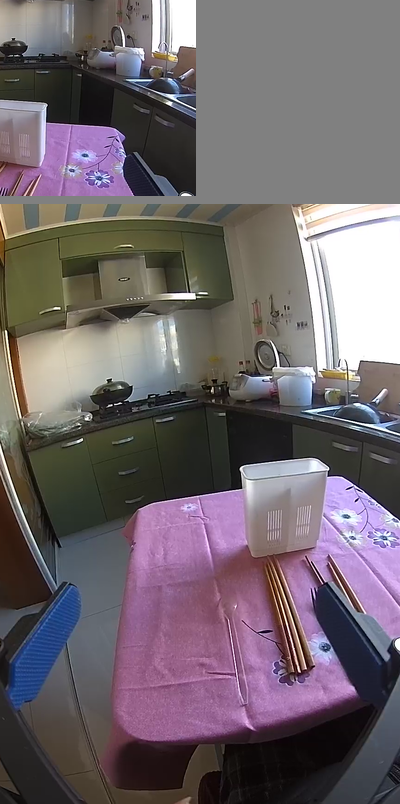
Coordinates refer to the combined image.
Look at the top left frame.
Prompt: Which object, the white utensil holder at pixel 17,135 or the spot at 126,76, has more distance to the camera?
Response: The spot at 126,76.

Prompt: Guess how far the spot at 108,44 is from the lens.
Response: Approximately 2.26 metres.

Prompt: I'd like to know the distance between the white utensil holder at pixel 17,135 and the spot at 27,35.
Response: Approximately 2.15 metres.

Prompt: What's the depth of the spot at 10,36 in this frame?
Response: Approximately 2.19 metres.

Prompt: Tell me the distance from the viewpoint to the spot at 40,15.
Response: Approximately 2.30 metres.

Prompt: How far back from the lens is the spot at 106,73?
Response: Approximately 1.56 metres.

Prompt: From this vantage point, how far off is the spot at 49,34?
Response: Approximately 2.41 metres.

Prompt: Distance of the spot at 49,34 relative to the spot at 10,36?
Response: Approximately 0.49 metres.

